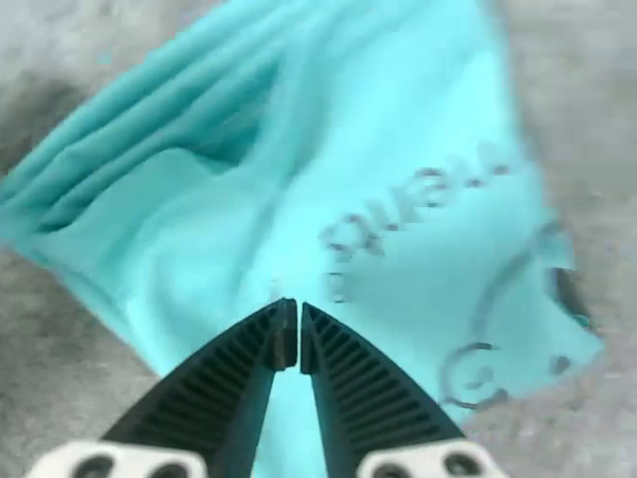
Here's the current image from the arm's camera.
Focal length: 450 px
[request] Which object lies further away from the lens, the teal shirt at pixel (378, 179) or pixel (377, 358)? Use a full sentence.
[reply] Of the teal shirt at pixel (378, 179) and pixel (377, 358), the camera is farther from the teal shirt at pixel (378, 179).
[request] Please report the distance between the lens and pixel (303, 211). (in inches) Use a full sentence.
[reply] From the viewpoint of this photo, pixel (303, 211) is 6.2 inches away.
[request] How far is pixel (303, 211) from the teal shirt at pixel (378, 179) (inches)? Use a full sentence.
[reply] The direct distance between pixel (303, 211) and the teal shirt at pixel (378, 179) works out to 1.1 inches.
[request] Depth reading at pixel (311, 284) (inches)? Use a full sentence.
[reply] The scene depth at pixel (311, 284) is 6.3 inches.
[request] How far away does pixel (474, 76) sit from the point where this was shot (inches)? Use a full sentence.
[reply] Measured from the camera, pixel (474, 76) is 6.1 inches away.
